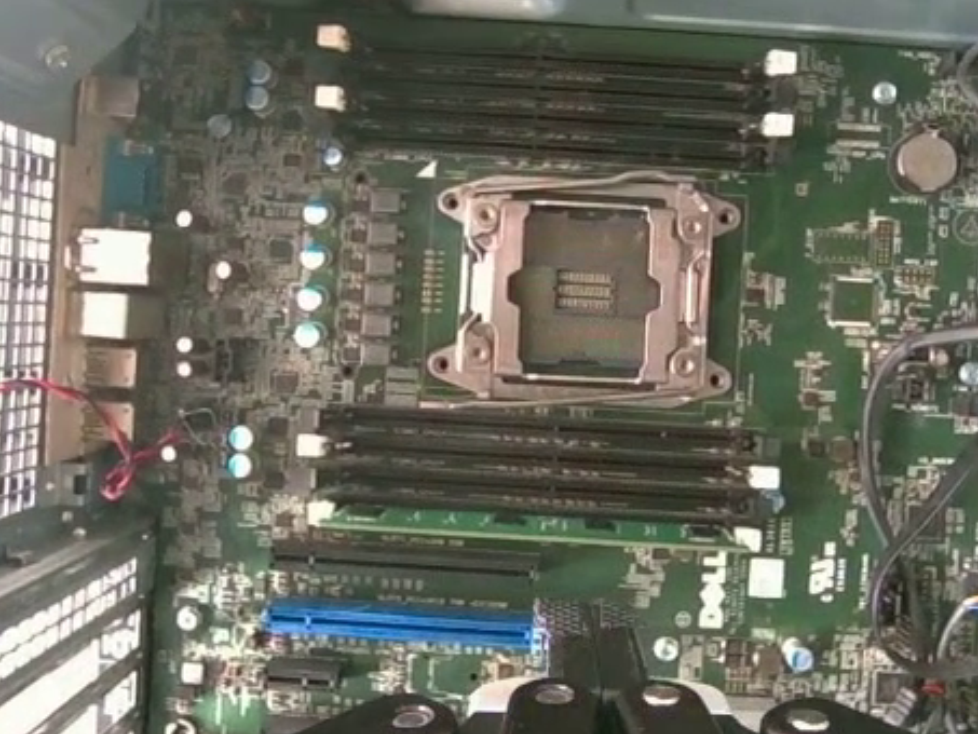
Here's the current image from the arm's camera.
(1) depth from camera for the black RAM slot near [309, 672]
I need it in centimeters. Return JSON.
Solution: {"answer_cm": 28.8}
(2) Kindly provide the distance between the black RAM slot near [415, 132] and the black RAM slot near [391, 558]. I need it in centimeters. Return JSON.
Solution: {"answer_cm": 14.7}
